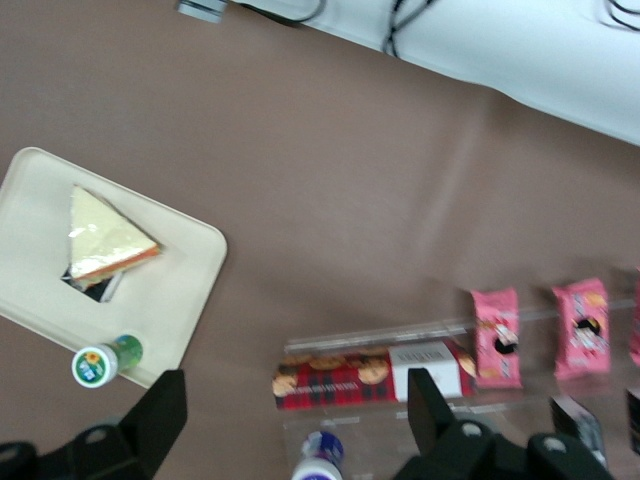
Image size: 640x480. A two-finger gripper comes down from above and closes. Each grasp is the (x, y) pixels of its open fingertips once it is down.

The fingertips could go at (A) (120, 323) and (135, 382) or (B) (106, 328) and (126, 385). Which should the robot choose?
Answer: B

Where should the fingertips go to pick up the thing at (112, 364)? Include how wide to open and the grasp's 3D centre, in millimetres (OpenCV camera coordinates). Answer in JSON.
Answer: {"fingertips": [[96, 336], [116, 385]], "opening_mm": 75, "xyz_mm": [-307, 169, 537]}

